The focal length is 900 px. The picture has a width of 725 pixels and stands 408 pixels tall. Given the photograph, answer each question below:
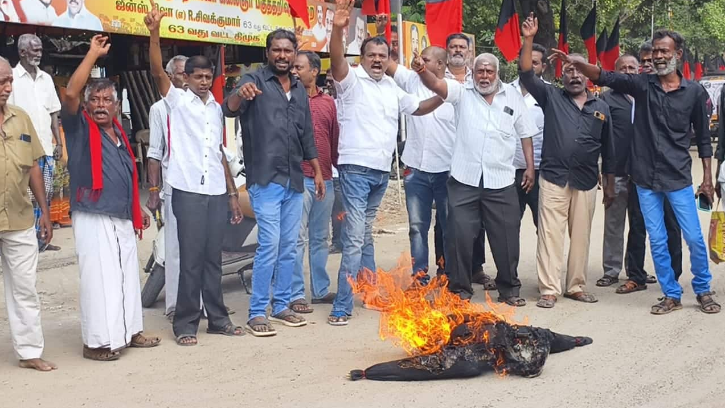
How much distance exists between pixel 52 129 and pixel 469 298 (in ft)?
16.2

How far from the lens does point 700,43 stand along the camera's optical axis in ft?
134

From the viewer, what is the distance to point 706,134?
7.10m

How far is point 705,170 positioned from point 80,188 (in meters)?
4.73

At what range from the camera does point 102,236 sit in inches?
236

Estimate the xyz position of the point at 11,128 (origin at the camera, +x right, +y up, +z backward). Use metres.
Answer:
(-2.20, 0.47, -5.70)

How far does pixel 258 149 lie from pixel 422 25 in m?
8.80

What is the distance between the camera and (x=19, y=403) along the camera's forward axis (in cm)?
513

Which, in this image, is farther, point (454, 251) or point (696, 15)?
point (696, 15)

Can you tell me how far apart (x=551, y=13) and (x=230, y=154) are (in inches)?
599

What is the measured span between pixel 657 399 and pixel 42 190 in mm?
3978

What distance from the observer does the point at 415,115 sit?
7.27m

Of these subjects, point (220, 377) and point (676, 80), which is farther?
point (676, 80)

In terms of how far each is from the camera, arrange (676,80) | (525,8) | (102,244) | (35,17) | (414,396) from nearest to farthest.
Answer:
1. (414,396)
2. (102,244)
3. (676,80)
4. (35,17)
5. (525,8)

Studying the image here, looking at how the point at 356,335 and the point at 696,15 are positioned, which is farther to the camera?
the point at 696,15

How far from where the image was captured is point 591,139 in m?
7.44

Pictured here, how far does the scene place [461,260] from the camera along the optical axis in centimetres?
728

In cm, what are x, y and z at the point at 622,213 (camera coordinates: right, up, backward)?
(236, -9, -813)

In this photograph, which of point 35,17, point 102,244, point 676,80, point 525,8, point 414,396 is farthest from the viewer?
point 525,8

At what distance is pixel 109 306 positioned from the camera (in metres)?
6.00

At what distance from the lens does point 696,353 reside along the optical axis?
5.78 meters

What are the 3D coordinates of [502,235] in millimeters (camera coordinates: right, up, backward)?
(1133, -256, -7260)

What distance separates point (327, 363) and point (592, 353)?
5.66 ft
